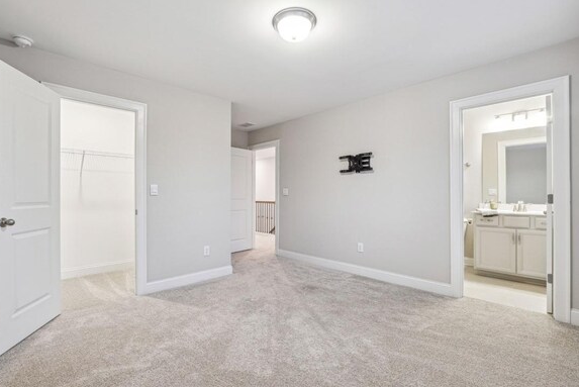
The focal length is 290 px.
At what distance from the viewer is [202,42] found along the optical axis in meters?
2.50

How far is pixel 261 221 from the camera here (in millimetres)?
8573

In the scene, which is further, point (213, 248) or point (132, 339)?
point (213, 248)

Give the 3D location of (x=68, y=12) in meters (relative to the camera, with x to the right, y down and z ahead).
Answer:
(-1.59, -1.30, 2.05)

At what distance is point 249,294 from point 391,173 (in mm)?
2290

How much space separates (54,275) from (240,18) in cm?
268

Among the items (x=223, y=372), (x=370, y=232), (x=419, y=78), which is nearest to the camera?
(x=223, y=372)

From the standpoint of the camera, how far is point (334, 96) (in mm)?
3936

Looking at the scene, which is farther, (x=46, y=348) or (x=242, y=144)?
(x=242, y=144)

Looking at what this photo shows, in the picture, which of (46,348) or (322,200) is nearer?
(46,348)

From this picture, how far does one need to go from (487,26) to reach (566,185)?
1.50 m

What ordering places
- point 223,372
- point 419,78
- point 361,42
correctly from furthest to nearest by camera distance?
1. point 419,78
2. point 361,42
3. point 223,372

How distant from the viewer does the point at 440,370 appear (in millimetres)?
1866

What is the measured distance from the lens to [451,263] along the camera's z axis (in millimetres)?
3255

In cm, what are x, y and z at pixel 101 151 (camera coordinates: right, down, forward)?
(-270, -61, 408)

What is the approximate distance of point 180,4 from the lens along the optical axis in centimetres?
200

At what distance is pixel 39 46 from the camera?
2.50m

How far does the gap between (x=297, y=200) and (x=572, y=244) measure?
3.32 meters

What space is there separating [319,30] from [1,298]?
302cm

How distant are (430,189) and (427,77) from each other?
1.24 metres

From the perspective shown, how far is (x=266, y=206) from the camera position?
8479 mm

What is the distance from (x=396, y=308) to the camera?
2.88 m

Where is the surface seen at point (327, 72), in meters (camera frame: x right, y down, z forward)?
(0.40, -1.28, 3.15)
